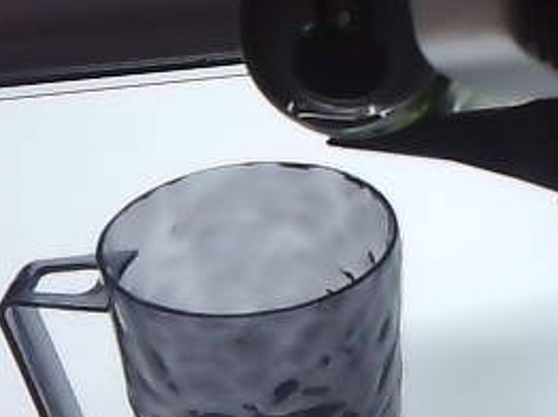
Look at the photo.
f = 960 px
In terms of distance from the camera, does the spot at x=303, y=364 exceed the spot at x=537, y=243? -> no
Tell me how far into the scene the spot at x=518, y=198 sits, measured from the camera. In mm, please. -> Its depth is about 444 mm.
Which is closer to the camera if you compare the spot at x=556, y=298 and the spot at x=84, y=192? -> The spot at x=556, y=298 is nearer.
